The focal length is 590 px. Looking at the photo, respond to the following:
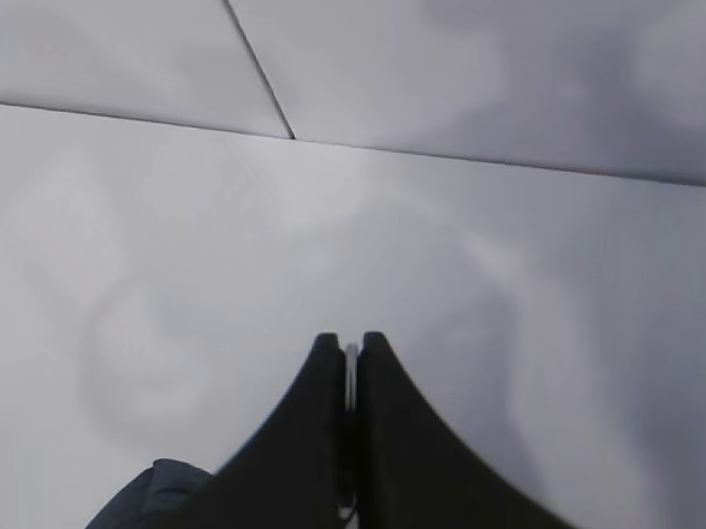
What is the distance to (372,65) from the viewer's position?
273mm

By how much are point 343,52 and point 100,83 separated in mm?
173

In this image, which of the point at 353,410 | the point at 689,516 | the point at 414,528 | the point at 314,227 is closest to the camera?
the point at 414,528

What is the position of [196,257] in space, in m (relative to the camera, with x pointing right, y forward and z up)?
(-0.088, 0.332, 0.004)

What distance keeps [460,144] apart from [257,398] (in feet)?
0.544

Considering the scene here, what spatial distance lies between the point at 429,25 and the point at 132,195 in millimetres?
212

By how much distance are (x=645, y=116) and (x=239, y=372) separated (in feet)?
0.727

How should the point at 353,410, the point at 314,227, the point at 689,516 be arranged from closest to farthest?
the point at 353,410, the point at 689,516, the point at 314,227

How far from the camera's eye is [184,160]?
0.364m

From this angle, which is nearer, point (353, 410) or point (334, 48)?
point (353, 410)

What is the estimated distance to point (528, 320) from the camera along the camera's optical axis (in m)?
0.277

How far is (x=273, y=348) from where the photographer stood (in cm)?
29.9

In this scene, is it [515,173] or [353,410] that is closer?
[353,410]

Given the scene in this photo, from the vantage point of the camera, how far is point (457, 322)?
0.932ft

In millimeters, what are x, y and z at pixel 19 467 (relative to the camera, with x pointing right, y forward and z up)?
(-168, 302, -102)

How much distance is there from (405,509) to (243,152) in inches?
12.43

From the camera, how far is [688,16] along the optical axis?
8.00 inches

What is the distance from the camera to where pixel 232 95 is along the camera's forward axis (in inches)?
12.96

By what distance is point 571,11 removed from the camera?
0.216m

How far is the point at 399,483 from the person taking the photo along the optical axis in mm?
70

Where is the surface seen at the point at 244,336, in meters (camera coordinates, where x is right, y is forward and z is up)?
(-0.056, 0.305, -0.037)

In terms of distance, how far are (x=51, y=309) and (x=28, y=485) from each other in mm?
94
